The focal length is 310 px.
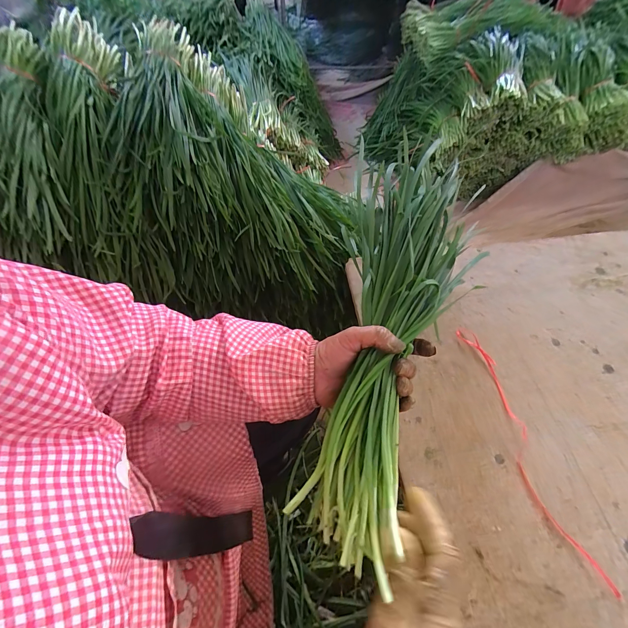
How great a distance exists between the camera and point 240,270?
603mm

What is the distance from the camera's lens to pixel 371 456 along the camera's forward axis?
25.8cm

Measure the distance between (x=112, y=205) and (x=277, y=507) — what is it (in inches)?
24.39

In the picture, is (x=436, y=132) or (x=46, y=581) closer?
(x=46, y=581)

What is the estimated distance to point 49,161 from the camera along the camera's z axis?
0.47m

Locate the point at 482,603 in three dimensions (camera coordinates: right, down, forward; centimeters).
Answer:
(16.2, 27.9, 29.6)

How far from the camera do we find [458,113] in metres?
0.93

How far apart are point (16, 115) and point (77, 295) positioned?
0.46 metres

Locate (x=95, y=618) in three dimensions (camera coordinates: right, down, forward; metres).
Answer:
(-0.101, 0.141, 0.143)

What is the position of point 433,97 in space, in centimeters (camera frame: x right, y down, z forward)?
(38.2, -69.2, 98.7)

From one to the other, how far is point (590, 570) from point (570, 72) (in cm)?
120.3

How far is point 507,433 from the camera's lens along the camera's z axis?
374 mm

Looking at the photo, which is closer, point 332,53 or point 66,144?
point 66,144

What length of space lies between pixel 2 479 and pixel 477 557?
0.40m

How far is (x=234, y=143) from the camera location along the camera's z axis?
1.923 ft

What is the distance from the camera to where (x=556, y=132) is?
892 millimetres

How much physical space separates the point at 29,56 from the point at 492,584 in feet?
3.32

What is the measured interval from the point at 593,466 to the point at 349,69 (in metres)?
1.80

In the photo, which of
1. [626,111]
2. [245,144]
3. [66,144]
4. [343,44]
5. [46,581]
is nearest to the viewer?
[46,581]

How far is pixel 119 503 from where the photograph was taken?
188 millimetres

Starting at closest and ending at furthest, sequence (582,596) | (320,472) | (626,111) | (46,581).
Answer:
(46,581) < (320,472) < (582,596) < (626,111)

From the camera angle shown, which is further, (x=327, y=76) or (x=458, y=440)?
(x=327, y=76)

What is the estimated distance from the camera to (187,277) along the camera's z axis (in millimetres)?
583
